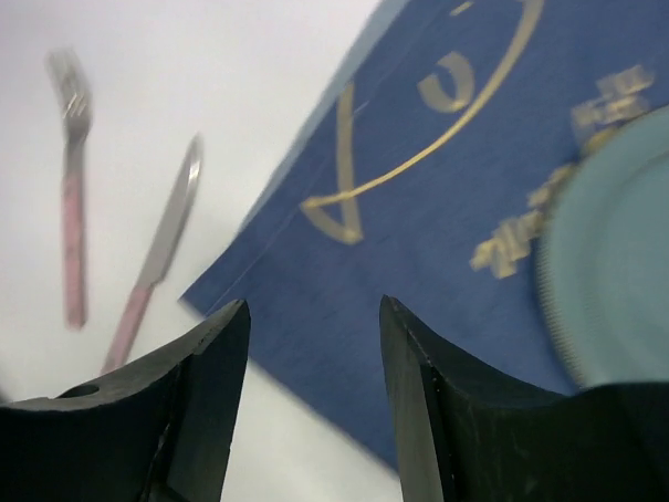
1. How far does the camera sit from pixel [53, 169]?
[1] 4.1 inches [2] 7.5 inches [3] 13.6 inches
[3]
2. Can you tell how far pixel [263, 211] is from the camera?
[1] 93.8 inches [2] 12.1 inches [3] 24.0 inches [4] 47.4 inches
[2]
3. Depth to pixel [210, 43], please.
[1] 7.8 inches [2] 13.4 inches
[2]
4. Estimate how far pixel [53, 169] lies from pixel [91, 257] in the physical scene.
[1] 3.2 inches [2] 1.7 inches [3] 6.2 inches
[1]
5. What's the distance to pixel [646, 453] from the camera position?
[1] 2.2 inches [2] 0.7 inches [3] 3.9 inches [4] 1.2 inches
[4]
